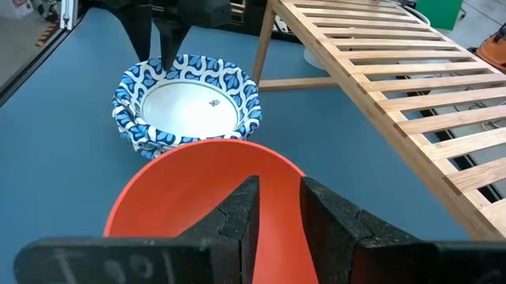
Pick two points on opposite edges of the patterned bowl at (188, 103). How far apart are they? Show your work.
Real size ≈ 18.4 cm
Edges: (113, 116), (256, 87)
Size in the image = √((256 − 113)² + (116 − 87)²) = 146 px
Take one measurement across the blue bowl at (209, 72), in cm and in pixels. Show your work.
Real size ≈ 18.4 cm
Edges: (113, 116), (256, 87)
Size in the image = √((256 − 113)² + (116 − 87)²) = 146 px
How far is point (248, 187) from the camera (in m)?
0.094
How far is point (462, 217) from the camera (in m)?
0.177
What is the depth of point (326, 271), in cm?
7.5
